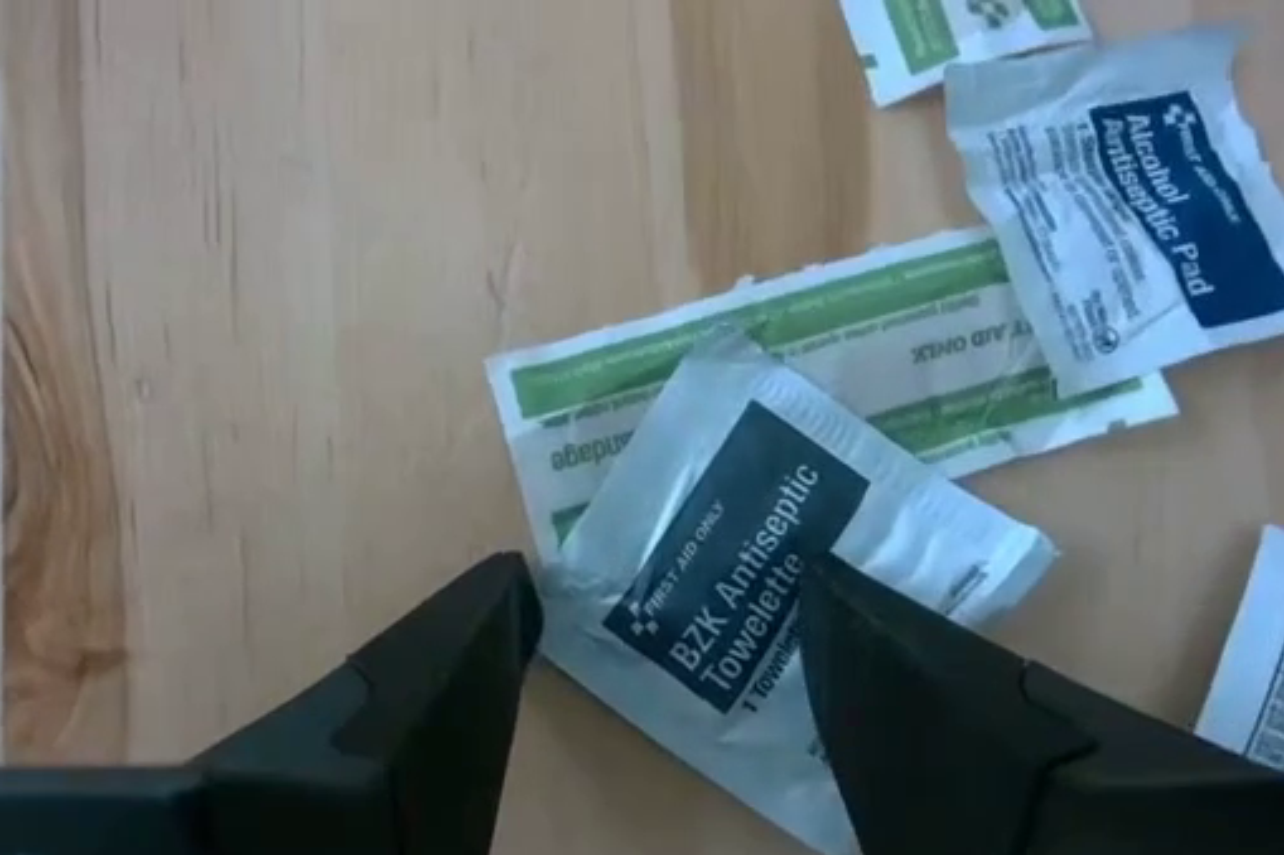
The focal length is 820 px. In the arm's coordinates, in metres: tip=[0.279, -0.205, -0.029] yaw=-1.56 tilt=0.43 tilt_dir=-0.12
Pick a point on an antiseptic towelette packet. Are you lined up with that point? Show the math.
Antiseptic towelette packet: at (747, 578)
Spot straight below the gripper: (663, 603)
Offset right in the picture ≈ 0.011 m
Offset up in the picture ≈ 0.003 m
Picture right, in the arm's axes = (cos(yaw), sin(yaw)) = (cos(-1.56), sin(-1.56)) = (0.011, -1.000)
Picture up, in the arm's axes = (-sin(yaw), cos(yaw)) = (1.000, 0.011)
Move = offset right × picture right + offset up × picture up = 0.011 × (0.011, -1.000) + 0.003 × (1.000, 0.011) = (0.003, -0.011) m
Target = tip + move = (0.279, -0.205) + (0.003, -0.011) = (0.282, -0.216) m
Distance to move = √(0.003² + (-0.011)²) = 0.011 m
Lined up (within 0.02 m)? 0.011 < 0.02, so yes
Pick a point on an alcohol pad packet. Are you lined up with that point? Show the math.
Alcohol pad packet: at (1128, 187)
Spot straight below the gripper: (663, 603)
Offset right in the picture ≈ 0.069 m
Offset up in the picture ≈ 0.059 m
Picture right, in the arm's axes = (cos(yaw), sin(yaw)) = (cos(-1.56), sin(-1.56)) = (0.011, -1.000)
Picture up, in the arm's axes = (-sin(yaw), cos(yaw)) = (1.000, 0.011)
Move = offset right × picture right + offset up × picture up = 0.069 × (0.011, -1.000) + 0.059 × (1.000, 0.011) = (0.060, -0.068) m
Target = tip + move = (0.279, -0.205) + (0.060, -0.068) = (0.339, -0.273) m
Distance to move = √(0.060² + (-0.068)²) = 0.091 m
Lined up (within 0.02 m)? 0.091 ≥ 0.02, so no
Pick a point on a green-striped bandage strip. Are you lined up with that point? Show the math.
Green-striped bandage strip: at (848, 354)
Spot straight below the gripper: (663, 603)
Offset right in the picture ≈ 0.027 m
Offset up in the picture ≈ 0.035 m
Picture right, in the arm's axes = (cos(yaw), sin(yaw)) = (cos(-1.56), sin(-1.56)) = (0.011, -1.000)
Picture up, in the arm's axes = (-sin(yaw), cos(yaw)) = (1.000, 0.011)
Move = offset right × picture right + offset up × picture up = 0.027 × (0.011, -1.000) + 0.035 × (1.000, 0.011) = (0.035, -0.027) m
Target = tip + move = (0.279, -0.205) + (0.035, -0.027) = (0.314, -0.232) m
Distance to move = √(0.035² + (-0.027)²) = 0.044 m
Lined up (within 0.02 m)? 0.044 ≥ 0.02, so no
